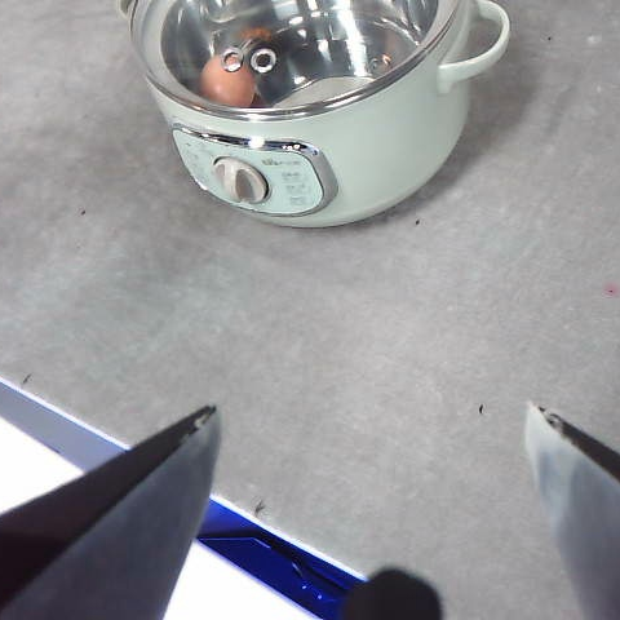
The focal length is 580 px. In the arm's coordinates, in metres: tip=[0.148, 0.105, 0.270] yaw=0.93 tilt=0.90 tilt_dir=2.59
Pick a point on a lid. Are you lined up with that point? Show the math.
Lid: at (238, 58)
Where the gripper would land if lowered straight down: (424, 560)
Offset right in the image ≈ -0.138 m
Offset up in the image ≈ 0.366 m
Image right, in the arm's axes = (cos(yaw), sin(yaw)) = (cos(0.93), sin(0.93)) = (0.598, 0.802)
Image up, in the arm's axes = (-sin(yaw), cos(yaw)) = (-0.802, 0.598)
Move = offset right × image right + offset up × image up = -0.138 × (0.598, 0.802) + 0.366 × (-0.802, 0.598) = (-0.376, 0.108) m
New position = tip + move = (0.148, 0.105) + (-0.376, 0.108) = (-0.228, 0.213) m
Length of the move = √((-0.376)² + 0.108²) = 0.391 m
Lined up (within 0.02 m)? 0.391 ≥ 0.02, so no
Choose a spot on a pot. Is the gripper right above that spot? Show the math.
Pot: at (313, 110)
Where the gripper would land if lowered straight down: (424, 560)
Offset right in the image ≈ -0.057 m
Offset up in the image ≈ 0.240 m
Image right, in the arm's axes = (cos(yaw), sin(yaw)) = (cos(0.93), sin(0.93)) = (0.598, 0.802)
Image up, in the arm's axes = (-sin(yaw), cos(yaw)) = (-0.802, 0.598)
Move = offset right × image right + offset up × image up = -0.057 × (0.598, 0.802) + 0.240 × (-0.802, 0.598) = (-0.227, 0.098) m
New position = tip + move = (0.148, 0.105) + (-0.227, 0.098) = (-0.079, 0.203) m
Length of the move = √((-0.227)² + 0.098²) = 0.247 m
Lined up (within 0.02 m)? 0.247 ≥ 0.02, so no
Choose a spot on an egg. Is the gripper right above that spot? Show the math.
Egg: at (224, 87)
Where the gripper would land if lowered straight down: (424, 560)
Offset right in the image ≈ -0.145 m
Offset up in the image ≈ 0.333 m
Image right, in the arm's axes = (cos(yaw), sin(yaw)) = (cos(0.93), sin(0.93)) = (0.598, 0.802)
Image up, in the arm's axes = (-sin(yaw), cos(yaw)) = (-0.802, 0.598)
Move = offset right × image right + offset up × image up = -0.145 × (0.598, 0.802) + 0.333 × (-0.802, 0.598) = (-0.354, 0.083) m
New position = tip + move = (0.148, 0.105) + (-0.354, 0.083) = (-0.206, 0.188) m
Length of the move = √((-0.354)² + 0.083²) = 0.364 m
Lined up (within 0.02 m)? 0.364 ≥ 0.02, so no
